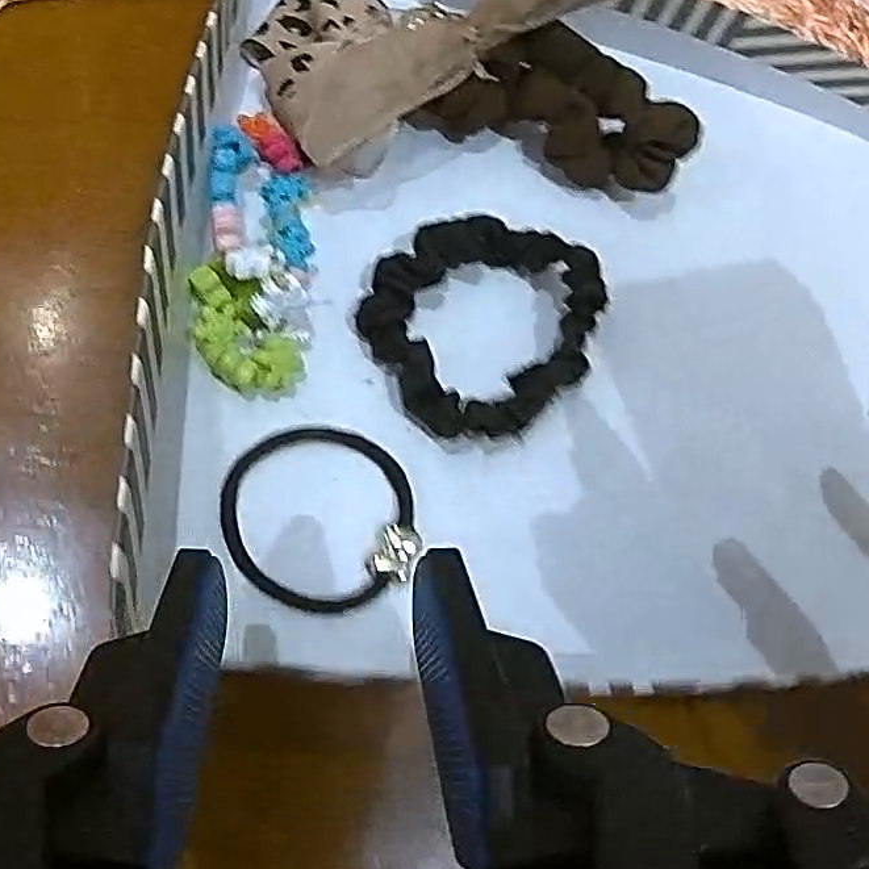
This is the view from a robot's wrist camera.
With respect to the image's vertical axis, is the black scrunchie at (479, 239) displaced down or up from the brown scrunchie at (552, 79)?
=> down
Is the black scrunchie at (479, 239) too wide for a 3 centimeters grip?
=> Yes
